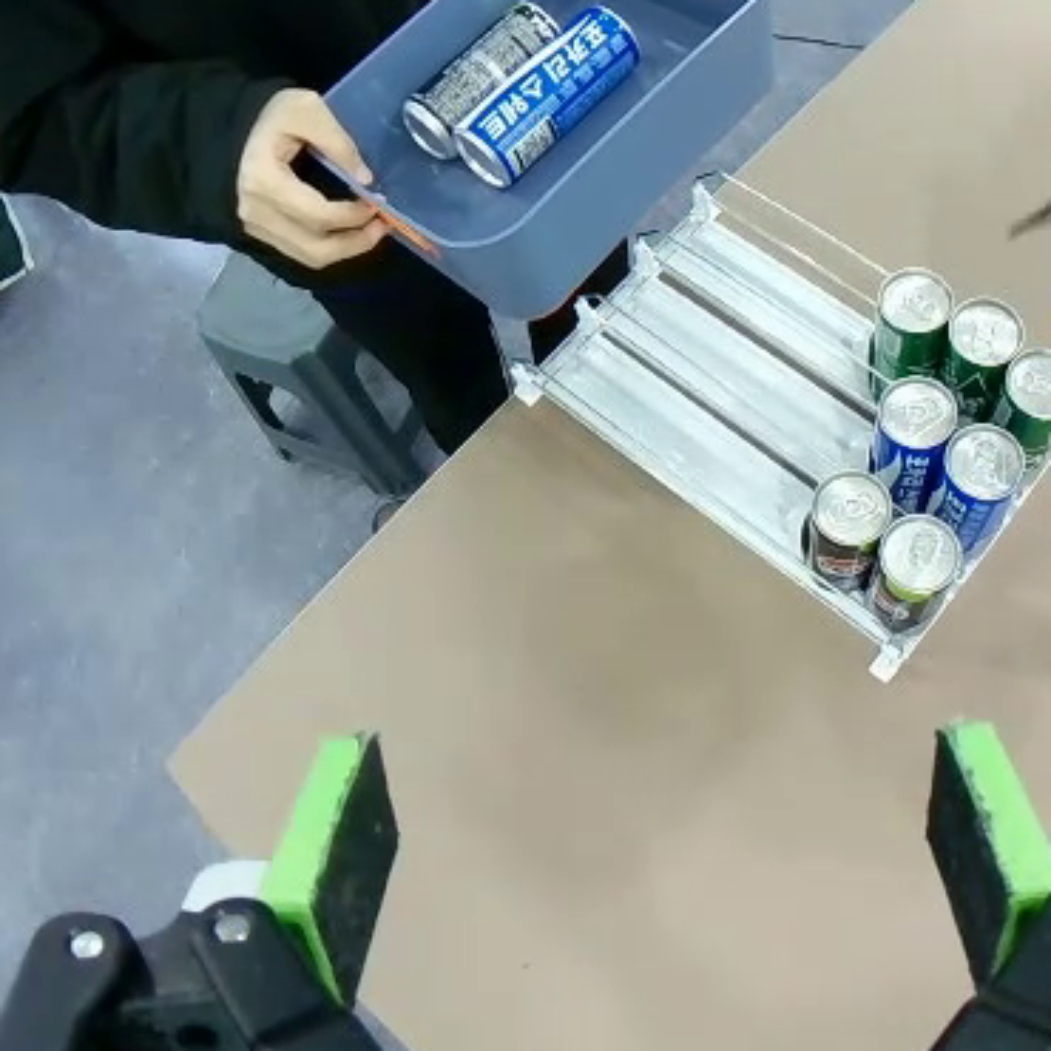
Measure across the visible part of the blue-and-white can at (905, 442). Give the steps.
Physical size ≈ 4.6 cm
Opposite edges: (876, 433), (944, 454)
Size in pixels = √((944 − 876)² + (454 − 433)²) = 71 px
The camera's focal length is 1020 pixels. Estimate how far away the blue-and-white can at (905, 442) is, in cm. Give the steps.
Depth = focal length × physical size ÷ size in pixels = 1020 × 4.6 ÷ 71 = 66.1 cm
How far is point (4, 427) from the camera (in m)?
1.969
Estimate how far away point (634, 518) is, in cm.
78.7
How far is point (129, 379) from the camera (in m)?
1.983
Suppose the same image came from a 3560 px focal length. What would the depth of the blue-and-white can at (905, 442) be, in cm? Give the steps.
Depth = focal length × physical size ÷ size in pixels = 3560 × 4.6 ÷ 71 = 230.6 cm
